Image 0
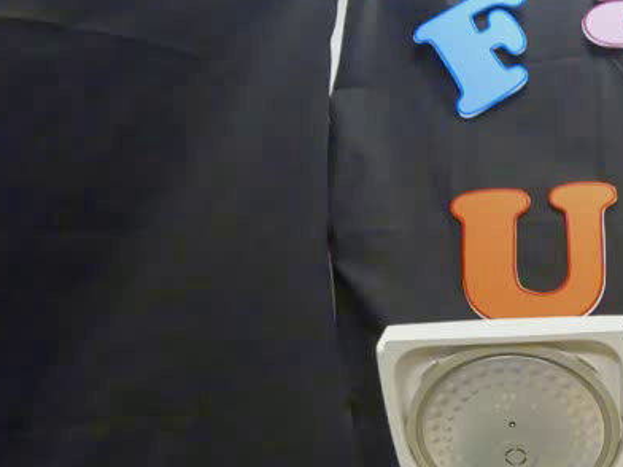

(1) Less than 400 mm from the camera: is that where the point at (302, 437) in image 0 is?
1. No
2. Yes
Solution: 1
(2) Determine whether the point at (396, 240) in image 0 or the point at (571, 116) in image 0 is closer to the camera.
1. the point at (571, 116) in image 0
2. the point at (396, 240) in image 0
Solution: 1
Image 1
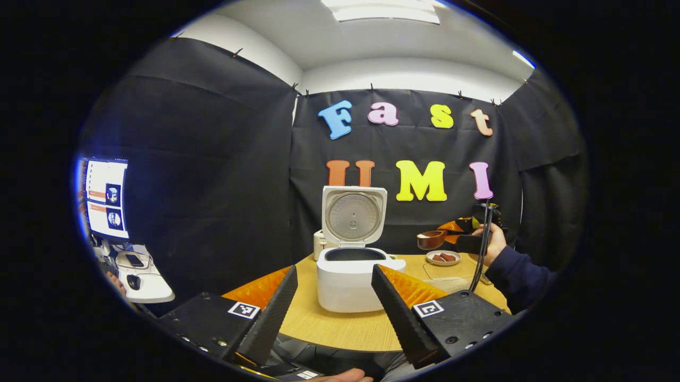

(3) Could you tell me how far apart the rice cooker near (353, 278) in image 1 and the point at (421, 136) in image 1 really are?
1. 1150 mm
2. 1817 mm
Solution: 1
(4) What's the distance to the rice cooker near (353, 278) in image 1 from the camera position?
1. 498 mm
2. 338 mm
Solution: 2
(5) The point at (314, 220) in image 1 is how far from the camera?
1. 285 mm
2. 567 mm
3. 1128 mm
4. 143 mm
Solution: 3
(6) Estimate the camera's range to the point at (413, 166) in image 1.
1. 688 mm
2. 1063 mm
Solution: 2
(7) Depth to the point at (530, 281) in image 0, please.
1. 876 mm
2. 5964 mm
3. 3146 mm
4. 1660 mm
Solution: 1
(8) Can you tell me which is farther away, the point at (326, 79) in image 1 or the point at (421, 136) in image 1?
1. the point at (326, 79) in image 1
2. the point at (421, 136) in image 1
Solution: 1
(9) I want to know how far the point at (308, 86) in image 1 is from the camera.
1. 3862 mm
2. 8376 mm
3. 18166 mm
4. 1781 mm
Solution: 4
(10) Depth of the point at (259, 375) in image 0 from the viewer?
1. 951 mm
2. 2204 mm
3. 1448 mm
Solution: 1
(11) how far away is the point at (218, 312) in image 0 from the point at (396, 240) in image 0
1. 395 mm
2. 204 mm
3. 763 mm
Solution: 1
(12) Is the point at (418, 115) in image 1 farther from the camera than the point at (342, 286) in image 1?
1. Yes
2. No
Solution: 1
